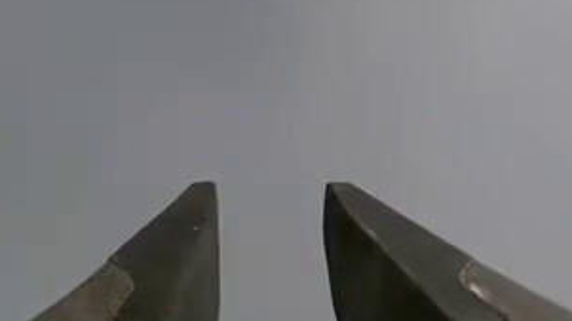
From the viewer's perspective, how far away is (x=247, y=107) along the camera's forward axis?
0.255m

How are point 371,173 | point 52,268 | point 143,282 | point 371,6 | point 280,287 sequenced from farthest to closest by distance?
point 371,6
point 371,173
point 280,287
point 52,268
point 143,282

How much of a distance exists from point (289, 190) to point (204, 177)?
0.035 m

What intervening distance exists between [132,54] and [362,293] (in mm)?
184

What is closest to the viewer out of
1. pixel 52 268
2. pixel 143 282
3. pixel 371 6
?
pixel 143 282

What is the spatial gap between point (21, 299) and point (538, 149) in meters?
0.231

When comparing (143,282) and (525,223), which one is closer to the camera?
(143,282)

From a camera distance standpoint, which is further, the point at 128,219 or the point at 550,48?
the point at 550,48

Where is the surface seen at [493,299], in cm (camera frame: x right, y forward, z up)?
(2.2, 7.0, -1.5)

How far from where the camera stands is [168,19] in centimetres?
25.7

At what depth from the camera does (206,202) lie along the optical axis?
9.7 centimetres

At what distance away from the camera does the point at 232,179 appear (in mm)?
243

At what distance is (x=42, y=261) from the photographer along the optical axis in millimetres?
209

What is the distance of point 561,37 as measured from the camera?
327mm

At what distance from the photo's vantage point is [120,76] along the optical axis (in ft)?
0.792

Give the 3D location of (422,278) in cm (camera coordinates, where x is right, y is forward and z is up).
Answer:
(1.5, 7.3, -1.3)

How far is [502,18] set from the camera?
1.047 feet

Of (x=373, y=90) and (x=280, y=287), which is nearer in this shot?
(x=280, y=287)

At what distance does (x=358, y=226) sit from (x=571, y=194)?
236 millimetres

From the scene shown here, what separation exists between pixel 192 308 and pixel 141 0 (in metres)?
0.209

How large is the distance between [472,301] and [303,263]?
6.87 inches

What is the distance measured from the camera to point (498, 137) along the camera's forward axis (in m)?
0.292

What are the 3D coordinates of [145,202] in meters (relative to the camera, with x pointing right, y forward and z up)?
(-0.053, 0.228, -0.015)
